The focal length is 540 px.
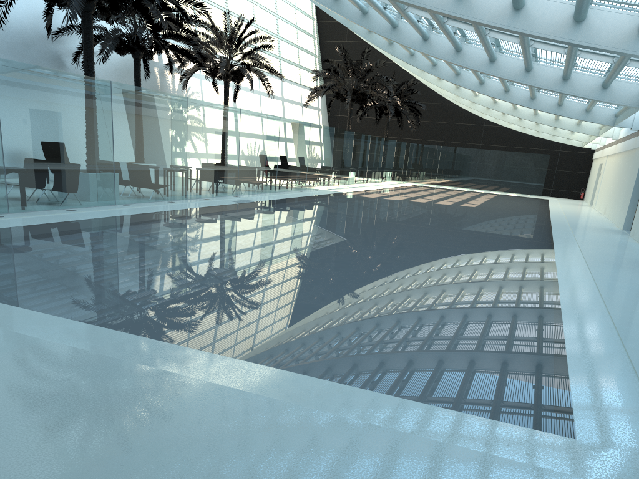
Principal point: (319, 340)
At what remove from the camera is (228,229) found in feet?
36.1

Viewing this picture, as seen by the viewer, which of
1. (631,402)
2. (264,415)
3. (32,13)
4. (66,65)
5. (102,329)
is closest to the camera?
(264,415)

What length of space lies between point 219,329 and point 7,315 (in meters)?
1.88

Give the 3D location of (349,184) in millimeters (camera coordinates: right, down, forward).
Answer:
(1512, -7949, 27750)

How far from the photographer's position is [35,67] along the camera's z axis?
10.1 meters

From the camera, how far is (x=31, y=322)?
477 cm

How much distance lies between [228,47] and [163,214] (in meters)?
13.1

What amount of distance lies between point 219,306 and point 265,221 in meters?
7.21

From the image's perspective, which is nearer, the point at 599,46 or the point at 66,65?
the point at 599,46

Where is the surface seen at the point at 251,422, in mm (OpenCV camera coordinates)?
(-419, 502, 3336)

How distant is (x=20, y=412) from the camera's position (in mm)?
3210

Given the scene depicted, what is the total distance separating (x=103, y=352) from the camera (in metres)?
4.24

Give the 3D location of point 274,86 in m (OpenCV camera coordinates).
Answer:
(-2.71, -15.45, 33.03)

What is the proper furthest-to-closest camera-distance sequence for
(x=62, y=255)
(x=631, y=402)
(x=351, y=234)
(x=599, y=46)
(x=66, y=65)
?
(x=66, y=65)
(x=351, y=234)
(x=599, y=46)
(x=62, y=255)
(x=631, y=402)

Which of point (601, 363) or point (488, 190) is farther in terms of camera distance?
point (488, 190)

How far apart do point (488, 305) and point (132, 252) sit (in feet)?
16.7

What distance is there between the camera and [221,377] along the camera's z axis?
4.01 metres

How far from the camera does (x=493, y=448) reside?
11.0 feet

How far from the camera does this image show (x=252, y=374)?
4.12m

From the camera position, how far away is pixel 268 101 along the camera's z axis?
32.2 metres

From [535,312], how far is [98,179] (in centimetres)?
979

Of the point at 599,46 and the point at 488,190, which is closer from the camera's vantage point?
the point at 599,46

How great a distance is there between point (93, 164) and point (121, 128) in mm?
1214
